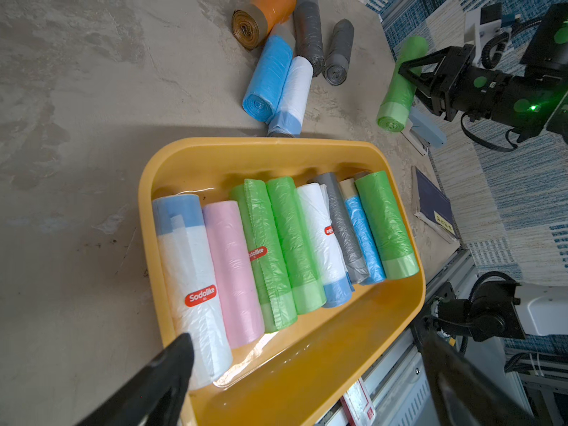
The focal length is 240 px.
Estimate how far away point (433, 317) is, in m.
0.467
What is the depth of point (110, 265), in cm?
20.5
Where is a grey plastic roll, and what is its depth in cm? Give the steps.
Position in the image: (343, 229)
Edges: (320, 175), (365, 280)
Size in pixels = √((365 - 320)² + (280 - 175)²) = 114 px
Physical size ≈ 14.7 cm
Distance = focal length × physical size / size in pixels = 240 × 14.7 / 114 = 30.9 cm
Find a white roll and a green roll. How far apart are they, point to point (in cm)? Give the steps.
White roll: pixel (289, 117), depth ≈ 32.0 cm
Green roll: pixel (378, 200), depth ≈ 34.3 cm
Gap across the image ≈ 16.4 cm
Depth gap = 34.3 - 32.0 = 2.3 cm
Straight-line distance = √(gap across the image² + depth gap²) = √(16.4² + 2.3²) = 16.6 cm
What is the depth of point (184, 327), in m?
0.189
